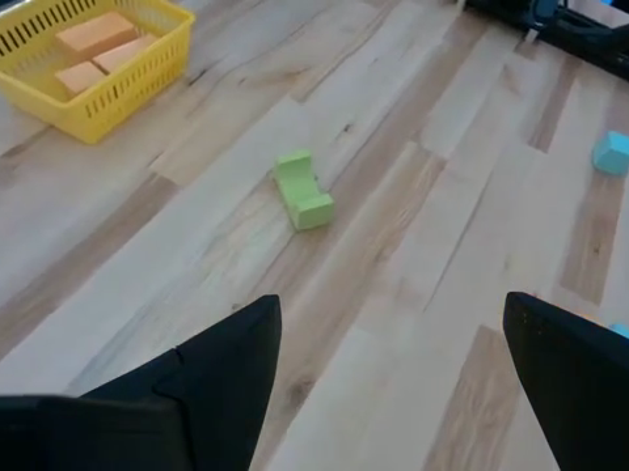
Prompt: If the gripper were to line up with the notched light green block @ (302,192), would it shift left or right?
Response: Left

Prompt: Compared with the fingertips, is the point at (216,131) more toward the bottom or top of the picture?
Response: Top

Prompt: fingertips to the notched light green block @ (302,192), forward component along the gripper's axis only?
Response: Roughly 24.9 cm

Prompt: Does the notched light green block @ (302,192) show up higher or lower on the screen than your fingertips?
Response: Higher

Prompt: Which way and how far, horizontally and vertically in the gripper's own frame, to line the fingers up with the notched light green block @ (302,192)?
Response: Left: 5.4 cm / down: 2.9 cm

